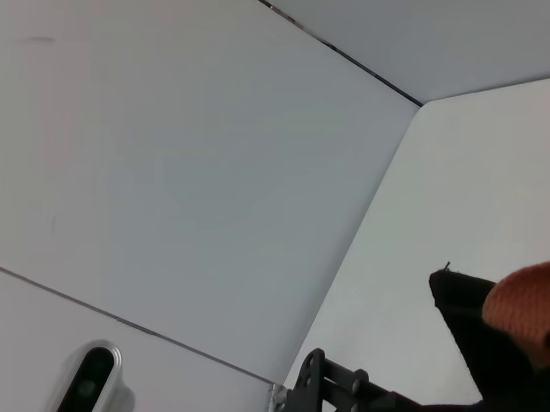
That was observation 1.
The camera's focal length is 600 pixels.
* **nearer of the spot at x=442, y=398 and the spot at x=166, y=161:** The spot at x=442, y=398
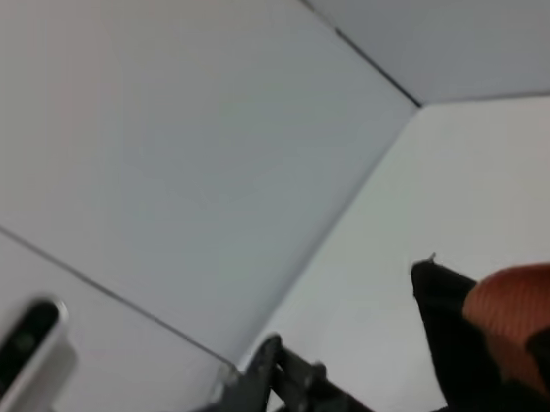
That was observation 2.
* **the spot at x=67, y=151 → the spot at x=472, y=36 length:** 43.6 cm
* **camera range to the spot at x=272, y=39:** 72.2 cm
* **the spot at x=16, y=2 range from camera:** 62.6 cm
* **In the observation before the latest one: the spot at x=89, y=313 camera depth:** 70.9 cm
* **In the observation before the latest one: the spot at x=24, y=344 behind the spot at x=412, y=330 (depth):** 12.1 cm
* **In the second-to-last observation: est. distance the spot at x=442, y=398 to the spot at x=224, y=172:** 37.4 cm
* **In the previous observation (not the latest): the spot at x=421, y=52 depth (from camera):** 66.1 cm
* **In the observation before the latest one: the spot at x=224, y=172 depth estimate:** 74.3 cm
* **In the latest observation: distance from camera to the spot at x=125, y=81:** 67.4 cm
